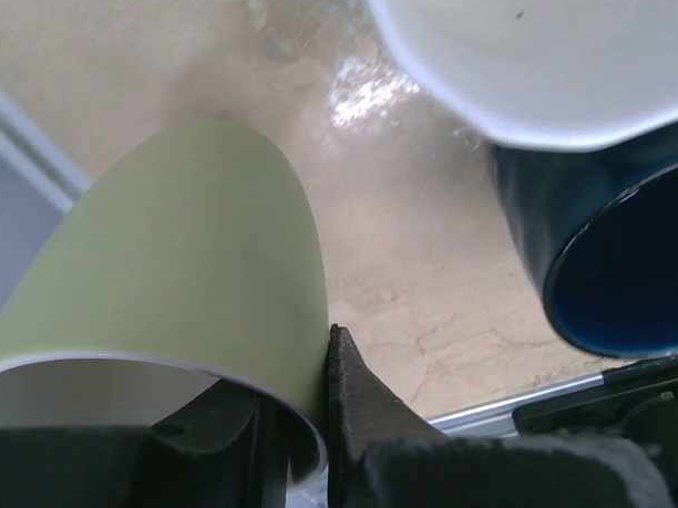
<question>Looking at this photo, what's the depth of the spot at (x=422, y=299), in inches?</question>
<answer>Around 10.9 in.</answer>
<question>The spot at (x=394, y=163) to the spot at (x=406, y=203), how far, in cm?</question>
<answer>Just about 2.3 cm.</answer>
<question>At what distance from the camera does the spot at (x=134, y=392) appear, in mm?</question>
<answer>Its depth is about 144 mm.</answer>
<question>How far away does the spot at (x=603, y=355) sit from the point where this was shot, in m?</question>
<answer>That's 0.171 m.</answer>
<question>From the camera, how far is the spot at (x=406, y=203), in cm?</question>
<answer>Estimated at 23.2 cm.</answer>
